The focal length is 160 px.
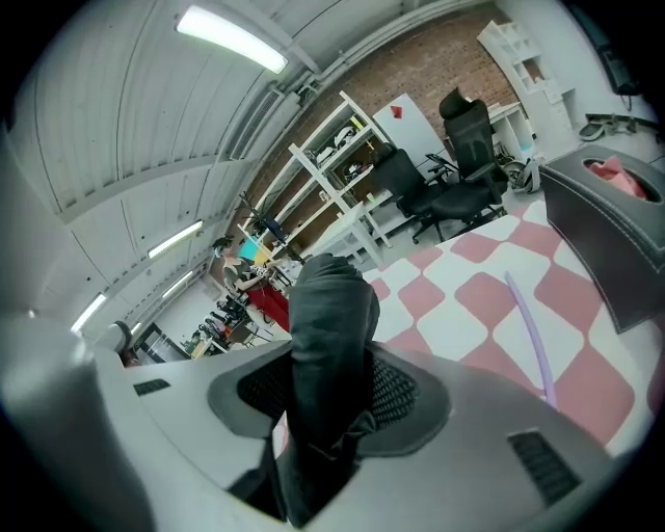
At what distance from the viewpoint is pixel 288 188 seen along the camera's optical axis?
118.82 inches

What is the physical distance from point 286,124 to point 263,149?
0.624m

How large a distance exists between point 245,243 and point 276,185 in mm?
1785

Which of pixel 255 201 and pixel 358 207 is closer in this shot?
pixel 358 207

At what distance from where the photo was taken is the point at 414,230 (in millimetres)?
2088

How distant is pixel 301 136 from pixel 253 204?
6.493 feet

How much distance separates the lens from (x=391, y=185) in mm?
1668

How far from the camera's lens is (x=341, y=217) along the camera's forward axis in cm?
213.2

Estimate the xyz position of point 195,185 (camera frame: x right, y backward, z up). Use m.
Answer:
(-2.437, -2.135, 1.436)

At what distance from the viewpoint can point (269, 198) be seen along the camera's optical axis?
2.886 m

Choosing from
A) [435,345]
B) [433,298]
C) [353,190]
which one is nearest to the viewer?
[435,345]

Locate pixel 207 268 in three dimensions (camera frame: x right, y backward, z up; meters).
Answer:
(-4.917, -5.316, -0.140)

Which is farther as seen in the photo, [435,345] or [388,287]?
[388,287]

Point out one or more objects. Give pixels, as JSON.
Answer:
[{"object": "folded umbrella", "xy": [331, 312]}]

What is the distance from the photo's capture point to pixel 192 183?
6.658 feet

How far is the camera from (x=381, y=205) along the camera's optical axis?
2.724m

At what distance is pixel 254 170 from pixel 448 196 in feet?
11.413

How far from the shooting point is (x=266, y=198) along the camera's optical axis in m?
2.671
